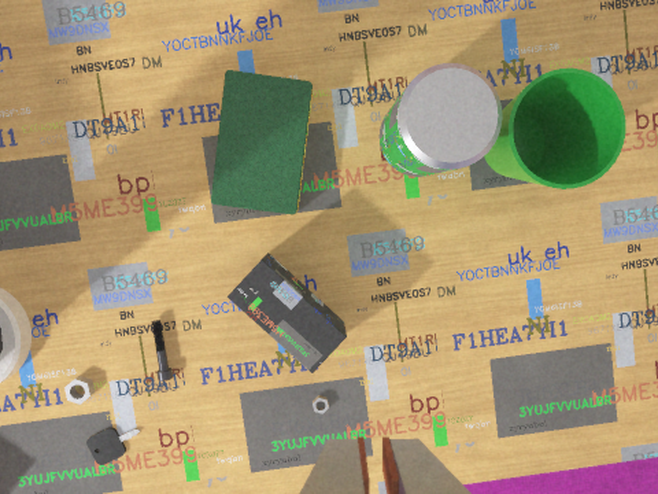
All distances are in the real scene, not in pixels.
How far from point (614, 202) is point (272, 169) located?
0.963ft

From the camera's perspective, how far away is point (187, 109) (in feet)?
1.513

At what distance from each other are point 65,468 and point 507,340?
399mm

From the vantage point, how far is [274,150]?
43.9 cm

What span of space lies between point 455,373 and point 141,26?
0.392m

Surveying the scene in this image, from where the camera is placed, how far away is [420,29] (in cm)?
45.8

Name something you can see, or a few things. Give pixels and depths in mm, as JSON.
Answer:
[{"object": "cup", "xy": [559, 131], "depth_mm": 439}, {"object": "can", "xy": [442, 121], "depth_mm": 344}, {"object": "bolt", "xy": [161, 353], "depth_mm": 468}, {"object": "box", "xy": [289, 313], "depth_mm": 422}, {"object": "key", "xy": [108, 445], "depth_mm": 481}, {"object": "nut", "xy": [320, 409], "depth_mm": 480}]

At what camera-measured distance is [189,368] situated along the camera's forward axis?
18.88 inches

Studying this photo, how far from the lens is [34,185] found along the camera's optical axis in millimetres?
465

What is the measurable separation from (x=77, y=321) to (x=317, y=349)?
0.210m

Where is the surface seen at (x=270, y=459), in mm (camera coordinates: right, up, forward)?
(-51, -185, 487)

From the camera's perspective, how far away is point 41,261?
47.0 centimetres

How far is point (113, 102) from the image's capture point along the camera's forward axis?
460 millimetres

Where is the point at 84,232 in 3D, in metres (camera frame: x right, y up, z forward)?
(-0.204, 0.012, 0.468)

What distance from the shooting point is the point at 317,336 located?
0.423 meters
